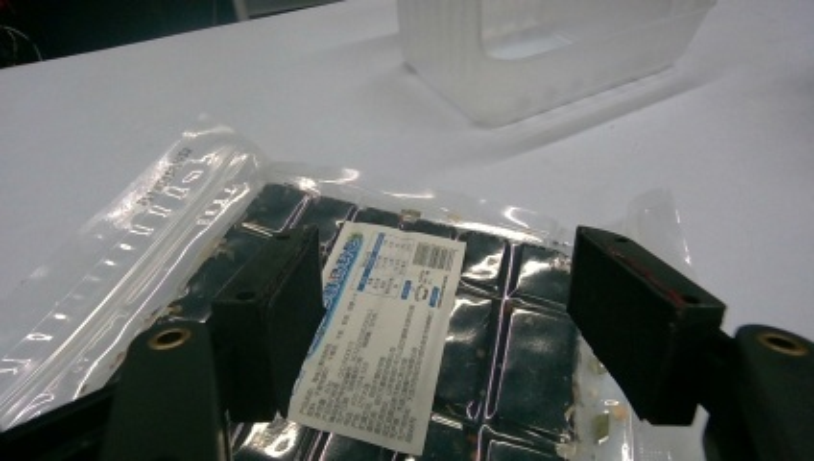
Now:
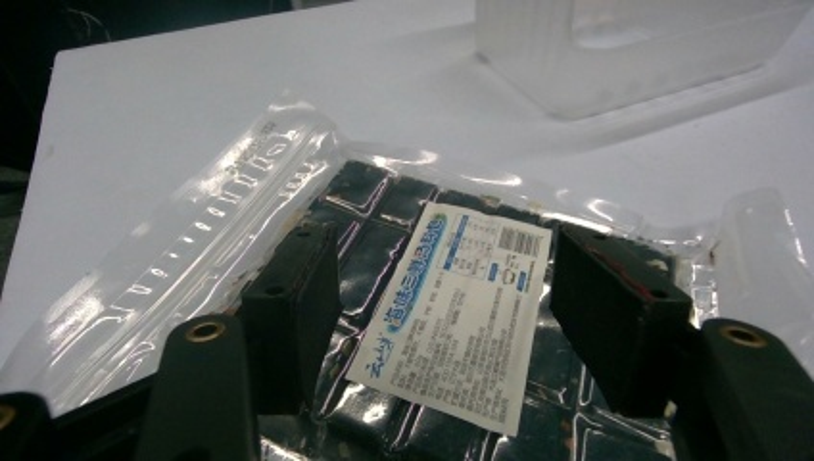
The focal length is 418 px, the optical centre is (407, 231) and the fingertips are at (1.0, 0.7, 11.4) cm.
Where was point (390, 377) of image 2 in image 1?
[300, 406]
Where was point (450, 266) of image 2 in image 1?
[363, 286]
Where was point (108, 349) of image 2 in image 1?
[2, 404]
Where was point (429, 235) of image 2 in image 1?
[344, 256]
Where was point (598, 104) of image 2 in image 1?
[519, 111]
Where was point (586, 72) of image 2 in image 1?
[502, 81]
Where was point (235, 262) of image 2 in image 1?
[147, 298]
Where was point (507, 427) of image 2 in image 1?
[414, 446]
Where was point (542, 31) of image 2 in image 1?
[457, 43]
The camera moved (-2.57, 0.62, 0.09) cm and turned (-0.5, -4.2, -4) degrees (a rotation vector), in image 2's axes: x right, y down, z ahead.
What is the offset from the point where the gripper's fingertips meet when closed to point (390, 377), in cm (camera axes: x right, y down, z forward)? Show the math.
In image 1: (300, 406)
Lens distortion: small
Without the rotation = (300, 406) rotated by (0.5, 4.2, 4) degrees = (321, 392)
Parallax in x = 321 - 390 = -69 px
Pixels from centre = 321 - 407 = -86 px
Depth = (focal length * move right - pixels from centre * move ahead) / parallax = (418 * (-2.57) - (-86) * 0.09) / (-69) = (-1074.26 - (-7.74)) / (-69) = -1066.52 / (-69) = 15.5 cm
Right of the camera = (x - centre x) * depth / focal length = (390 - 407) * 15.5 / 418 = -0.6 cm
Down from the camera = (y - centre y) * depth / focal length = (377 - 231) * 15.5 / 418 = 5.4 cm
Offset = (right, down, depth) - fingertips = (-0.6, 5.4, 15.5) - (1.0, 0.7, 11.4) = (-1.6, 4.7, 4.1) cm
Is that point where the fingertips would close? no
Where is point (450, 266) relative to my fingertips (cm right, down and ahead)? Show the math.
In image 1: (363, 286)
Lens distortion: small
Without the rotation = (363, 286) rotated by (0.5, 4.2, 4) degrees = (390, 280)
Parallax in x = 390 - 450 = -60 px
Pixels from centre = 390 - 407 = -17 px
Depth = (focal length * move right - pixels from centre * move ahead) / parallax = (418 * (-2.57) - (-17) * 0.09) / (-60) = (-1074.26 - (-1.53)) / (-60) = -1072.73 / (-60) = 17.9 cm
Right of the camera = (x - centre x) * depth / focal length = (450 - 407) * 17.9 / 418 = 1.8 cm
Down from the camera = (y - centre y) * depth / focal length = (266 - 231) * 17.9 / 418 = 1.5 cm
Offset = (right, down, depth) - fingertips = (1.8, 1.5, 17.9) - (1.0, 0.7, 11.4) = (0.8, 0.8, 6.5) cm
Is that point where the fingertips would close? no
